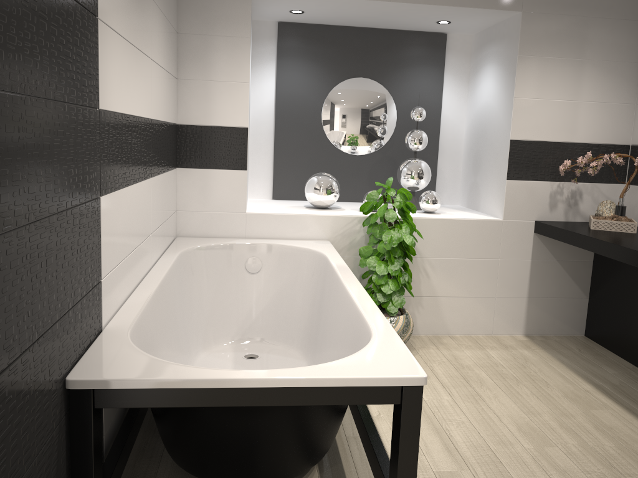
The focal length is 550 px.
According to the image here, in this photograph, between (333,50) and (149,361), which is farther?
(333,50)

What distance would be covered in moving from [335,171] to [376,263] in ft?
4.13

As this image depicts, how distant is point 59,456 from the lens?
1470 mm

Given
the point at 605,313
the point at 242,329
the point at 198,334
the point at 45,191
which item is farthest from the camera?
the point at 605,313

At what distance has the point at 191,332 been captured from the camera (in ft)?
10.6

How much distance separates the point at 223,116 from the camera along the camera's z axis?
3.55 metres

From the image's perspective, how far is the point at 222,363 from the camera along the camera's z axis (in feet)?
10.5

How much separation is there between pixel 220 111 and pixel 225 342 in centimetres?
147

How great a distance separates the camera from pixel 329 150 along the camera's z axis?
4479mm

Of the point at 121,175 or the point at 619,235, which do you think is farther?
the point at 619,235

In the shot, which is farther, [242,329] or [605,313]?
[605,313]

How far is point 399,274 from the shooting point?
349 cm

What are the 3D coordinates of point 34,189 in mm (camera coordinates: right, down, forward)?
(-646, -71, 1255)

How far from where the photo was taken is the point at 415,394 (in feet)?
5.27

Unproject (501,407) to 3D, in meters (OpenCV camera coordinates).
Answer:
(0.95, 0.98, 2.88)

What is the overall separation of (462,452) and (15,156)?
215cm

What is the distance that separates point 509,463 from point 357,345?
90 centimetres

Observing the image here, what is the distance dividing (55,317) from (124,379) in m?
0.25

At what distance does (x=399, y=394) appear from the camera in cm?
161

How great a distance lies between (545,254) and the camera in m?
3.94

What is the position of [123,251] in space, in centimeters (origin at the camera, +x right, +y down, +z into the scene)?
(-76, 12, 213)

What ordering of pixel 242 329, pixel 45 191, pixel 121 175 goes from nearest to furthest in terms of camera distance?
pixel 45 191
pixel 121 175
pixel 242 329

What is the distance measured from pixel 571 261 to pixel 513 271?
1.43 ft
